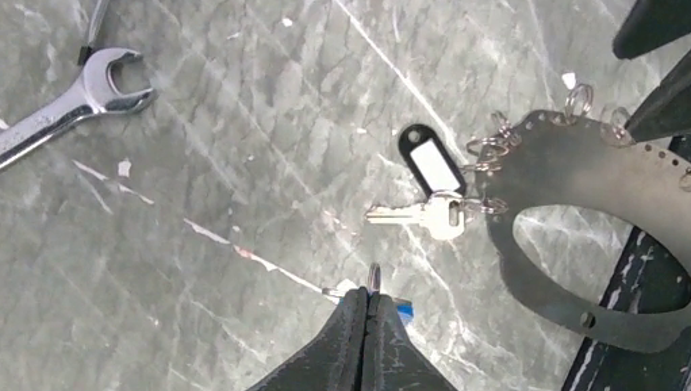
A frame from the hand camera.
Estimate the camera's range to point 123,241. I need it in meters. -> 0.29 m
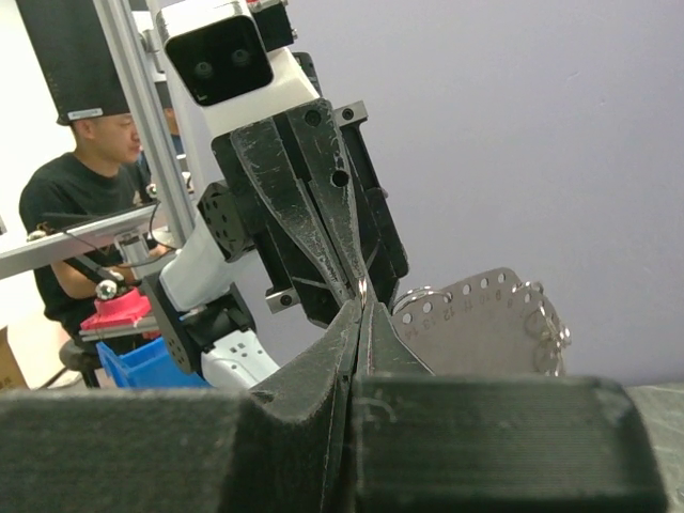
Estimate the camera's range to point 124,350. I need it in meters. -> 1.24 m
